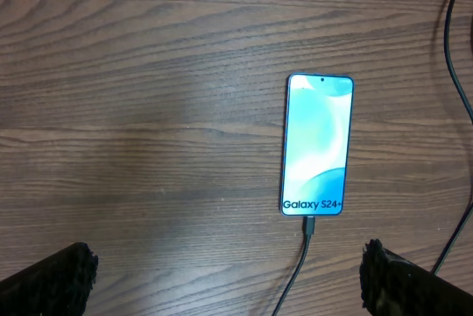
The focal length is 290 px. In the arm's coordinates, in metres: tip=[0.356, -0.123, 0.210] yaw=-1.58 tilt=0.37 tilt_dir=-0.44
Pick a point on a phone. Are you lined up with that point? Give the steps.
Phone: pixel (320, 92)
Spot straight below the gripper: (198, 165)
Error right in the image ≈ 0.130 m
Error up in the image ≈ 0.081 m
Image right, in the arm's axes = (cos(yaw), sin(yaw)) = (cos(-1.58), sin(-1.58)) = (-0.009, -1.000)
Image up, in the arm's axes = (-sin(yaw), cos(yaw)) = (1.000, -0.009)
Move = error right × image right + error up × image up = 0.130 × (-0.009, -1.000) + 0.081 × (1.000, -0.009) = (0.080, -0.131) m
Target = tip + move = (0.356, -0.123) + (0.080, -0.131) = (0.436, -0.254) m
Distance to move = √(0.080² + (-0.131)²) = 0.153 m
Lined up (within 0.02 m)? 0.153 ≥ 0.02, so no
